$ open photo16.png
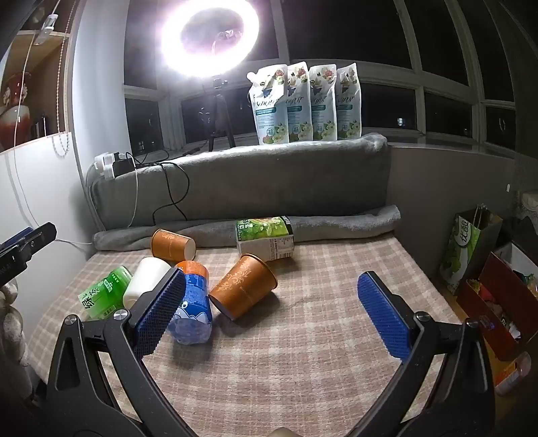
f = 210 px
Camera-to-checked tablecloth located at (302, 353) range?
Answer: 0.207 m.
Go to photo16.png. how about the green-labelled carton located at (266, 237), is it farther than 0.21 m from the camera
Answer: Yep.
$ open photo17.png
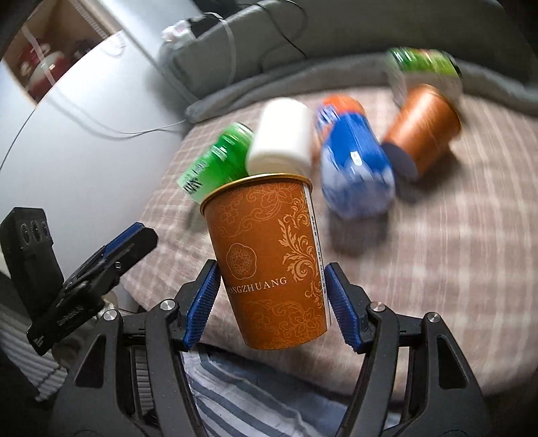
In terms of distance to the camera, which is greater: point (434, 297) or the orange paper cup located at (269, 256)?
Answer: Point (434, 297).
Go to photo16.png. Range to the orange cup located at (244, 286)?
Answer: 0.267 m.
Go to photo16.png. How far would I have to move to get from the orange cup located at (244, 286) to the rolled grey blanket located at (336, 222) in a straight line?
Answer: 0.239 m.
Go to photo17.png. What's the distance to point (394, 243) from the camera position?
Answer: 0.156 m.
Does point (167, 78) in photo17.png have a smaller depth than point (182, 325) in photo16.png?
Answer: Nope.
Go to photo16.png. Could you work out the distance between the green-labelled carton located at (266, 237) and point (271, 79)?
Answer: 0.404 m.
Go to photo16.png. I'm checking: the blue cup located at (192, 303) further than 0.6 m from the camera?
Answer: Nope.
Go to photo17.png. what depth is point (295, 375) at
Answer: 0.138 m.
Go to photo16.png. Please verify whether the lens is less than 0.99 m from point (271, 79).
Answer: Yep.
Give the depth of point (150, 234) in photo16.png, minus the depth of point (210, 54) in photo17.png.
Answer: 0.119 m.
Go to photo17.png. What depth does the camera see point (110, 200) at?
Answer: 0.388 m.
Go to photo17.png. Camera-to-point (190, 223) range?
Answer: 0.297 m.
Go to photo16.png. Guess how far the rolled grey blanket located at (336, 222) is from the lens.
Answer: 0.412 m.
